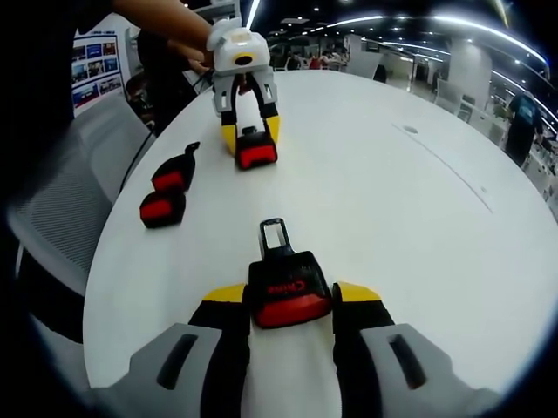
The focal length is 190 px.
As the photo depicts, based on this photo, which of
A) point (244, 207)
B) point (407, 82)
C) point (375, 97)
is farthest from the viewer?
point (407, 82)

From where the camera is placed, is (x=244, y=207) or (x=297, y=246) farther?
(x=244, y=207)

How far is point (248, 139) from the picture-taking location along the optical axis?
261 mm

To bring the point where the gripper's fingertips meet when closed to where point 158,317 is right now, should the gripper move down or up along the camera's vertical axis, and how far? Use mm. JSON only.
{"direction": "down", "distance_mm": 41}

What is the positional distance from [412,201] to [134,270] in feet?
1.16

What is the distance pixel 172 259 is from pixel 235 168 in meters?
0.16

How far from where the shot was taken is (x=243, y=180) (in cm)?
24.9

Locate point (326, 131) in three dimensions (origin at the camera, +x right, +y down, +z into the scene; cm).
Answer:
(8.5, -15.4, 35.4)

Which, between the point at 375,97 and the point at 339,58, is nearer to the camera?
the point at 375,97

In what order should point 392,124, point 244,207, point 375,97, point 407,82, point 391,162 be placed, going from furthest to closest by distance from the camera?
point 407,82 > point 375,97 > point 392,124 > point 391,162 > point 244,207

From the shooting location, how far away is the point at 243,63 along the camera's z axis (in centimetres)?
19.2

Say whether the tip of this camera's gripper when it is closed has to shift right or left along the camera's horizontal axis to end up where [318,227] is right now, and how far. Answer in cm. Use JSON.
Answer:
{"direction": "right", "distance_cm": 3.0}

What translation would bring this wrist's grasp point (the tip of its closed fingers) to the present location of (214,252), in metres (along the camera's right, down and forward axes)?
(-0.074, -0.017, 0.045)

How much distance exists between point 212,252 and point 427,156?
412 millimetres

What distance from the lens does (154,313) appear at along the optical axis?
0.392ft

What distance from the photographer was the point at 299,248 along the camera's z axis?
16.9cm

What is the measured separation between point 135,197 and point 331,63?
559.9 centimetres

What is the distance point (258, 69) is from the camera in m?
0.21

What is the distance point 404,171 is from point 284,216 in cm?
21.0

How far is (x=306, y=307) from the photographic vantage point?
3.83 inches

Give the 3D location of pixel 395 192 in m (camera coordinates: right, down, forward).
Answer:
(0.148, -0.020, 0.217)

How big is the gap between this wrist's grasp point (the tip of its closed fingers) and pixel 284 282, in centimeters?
2.3

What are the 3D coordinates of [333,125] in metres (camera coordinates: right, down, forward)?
(0.109, -0.181, 0.378)

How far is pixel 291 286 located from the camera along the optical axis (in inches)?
4.17

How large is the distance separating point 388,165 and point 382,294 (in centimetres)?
21.3

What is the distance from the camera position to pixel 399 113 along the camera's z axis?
0.48 meters
